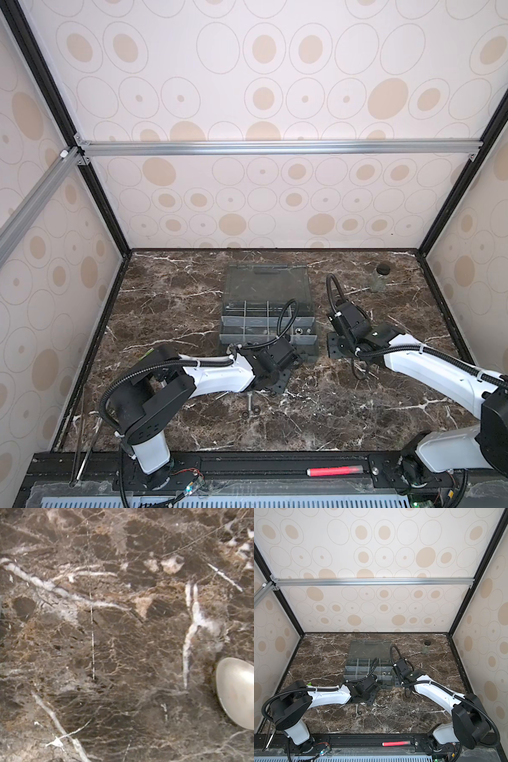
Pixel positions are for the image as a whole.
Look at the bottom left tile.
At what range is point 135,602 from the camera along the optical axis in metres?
0.204

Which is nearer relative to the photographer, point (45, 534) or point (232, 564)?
point (45, 534)

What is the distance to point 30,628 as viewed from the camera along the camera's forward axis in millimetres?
177

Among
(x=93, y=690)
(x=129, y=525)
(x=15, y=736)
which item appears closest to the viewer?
(x=15, y=736)

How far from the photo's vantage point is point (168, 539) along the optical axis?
221mm

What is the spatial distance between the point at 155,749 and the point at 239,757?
58 mm

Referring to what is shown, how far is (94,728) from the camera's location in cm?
17.8

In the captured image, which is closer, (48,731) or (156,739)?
(48,731)

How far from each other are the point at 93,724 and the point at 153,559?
11.9 centimetres

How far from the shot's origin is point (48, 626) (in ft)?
0.595

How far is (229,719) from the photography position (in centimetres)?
20.7

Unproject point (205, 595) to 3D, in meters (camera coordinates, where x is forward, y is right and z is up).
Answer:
(0.220, 0.052, 0.024)

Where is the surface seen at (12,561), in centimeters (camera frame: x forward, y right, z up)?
(18.2, -8.2, 5.0)

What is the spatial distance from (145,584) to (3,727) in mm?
138

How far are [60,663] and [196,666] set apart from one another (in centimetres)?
9.6

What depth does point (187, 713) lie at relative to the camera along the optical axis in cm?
19.9

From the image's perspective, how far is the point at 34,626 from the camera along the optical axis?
17.8cm

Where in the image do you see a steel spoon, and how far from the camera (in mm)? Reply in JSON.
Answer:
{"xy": [246, 695], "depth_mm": 199}
